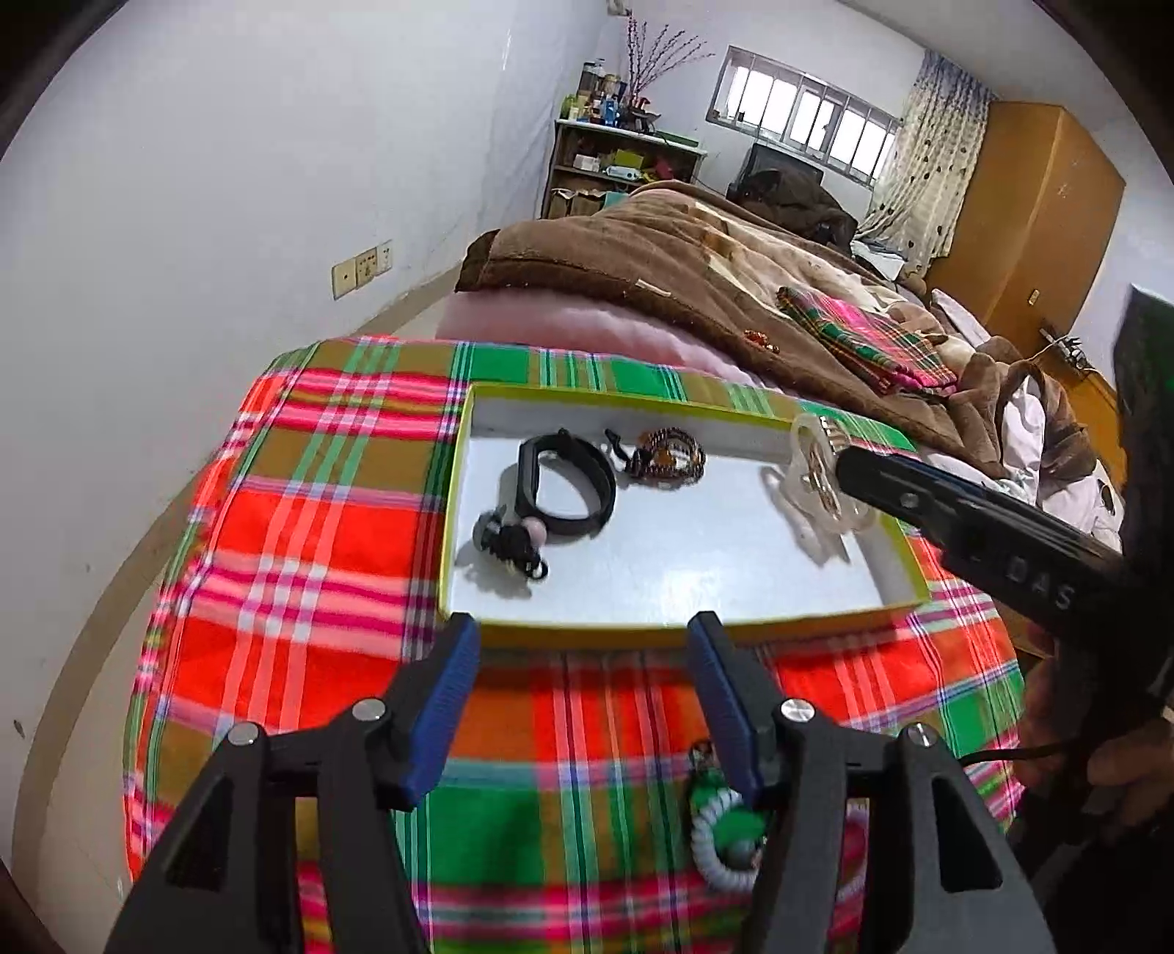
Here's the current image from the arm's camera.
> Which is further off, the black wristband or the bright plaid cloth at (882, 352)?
bright plaid cloth
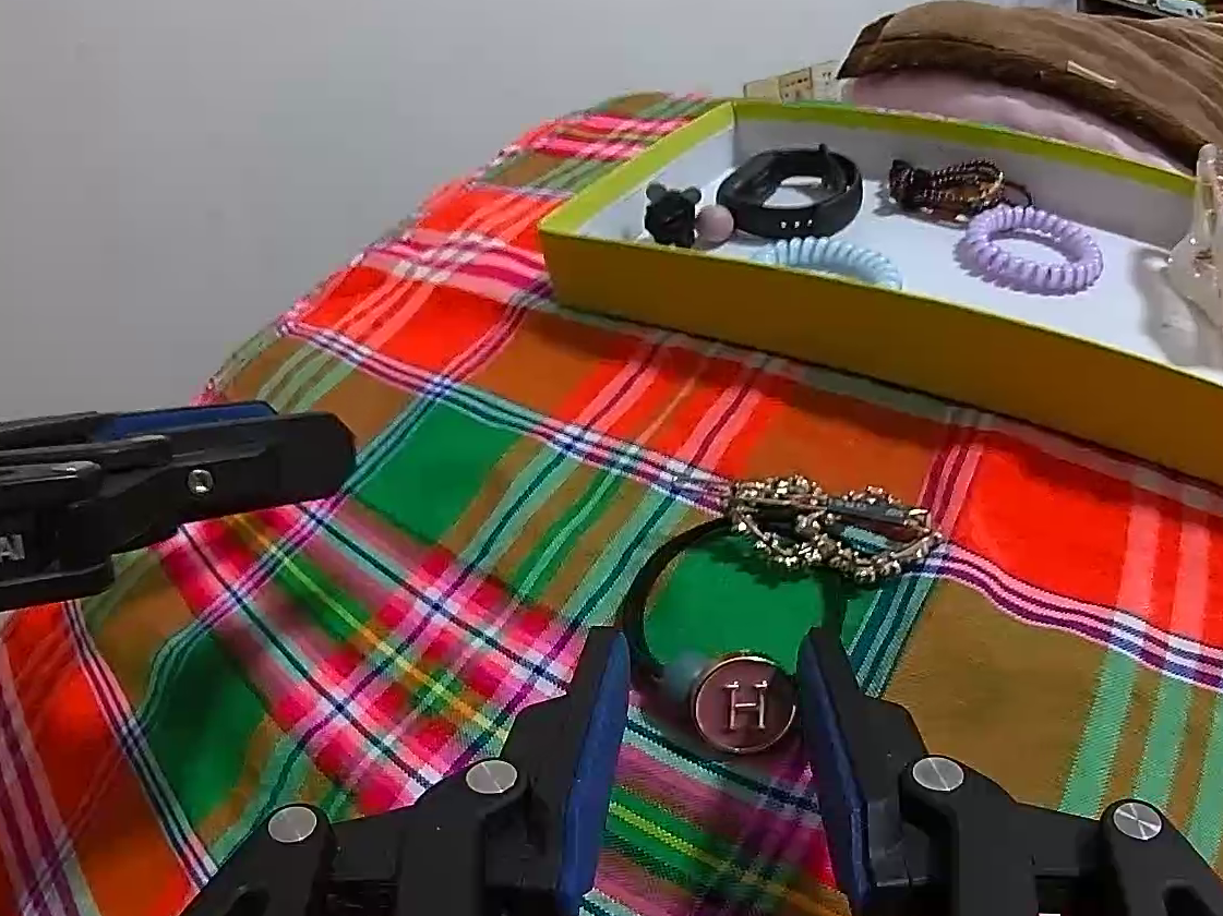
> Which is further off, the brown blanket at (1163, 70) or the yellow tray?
brown blanket
